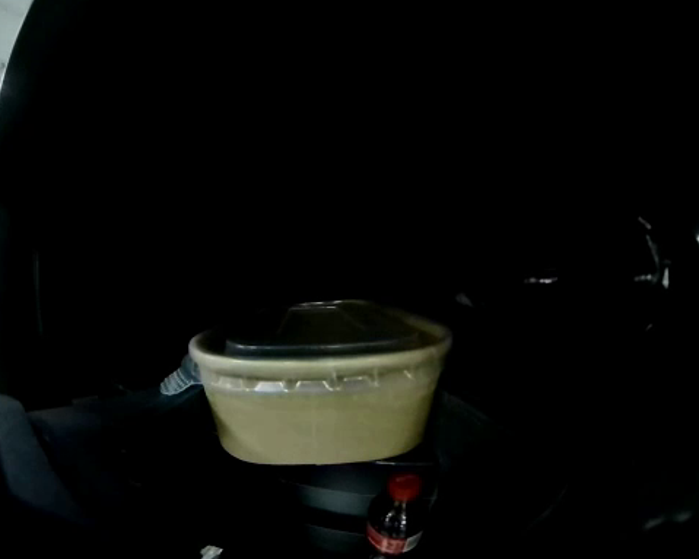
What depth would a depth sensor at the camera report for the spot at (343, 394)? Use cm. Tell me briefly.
It's roughly 6.6 cm from the lens.

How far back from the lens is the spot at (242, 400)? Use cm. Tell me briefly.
Approximately 6.1 cm.

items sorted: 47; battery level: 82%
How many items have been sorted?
47 items have been sorted.

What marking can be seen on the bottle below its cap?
A red label with white markings

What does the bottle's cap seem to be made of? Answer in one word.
Plastic

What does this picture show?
It shows a yellowish-green oval tub with a clear lid in a dark space, with a red-capped bottle of dark liquid in front of it.

